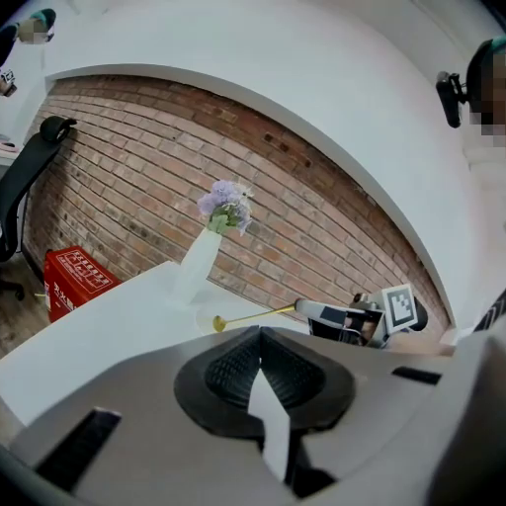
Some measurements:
In reality, the vase at 199,259 is 7 cm wide.
The distance between the lens and the vase at 199,259 is 34 cm.
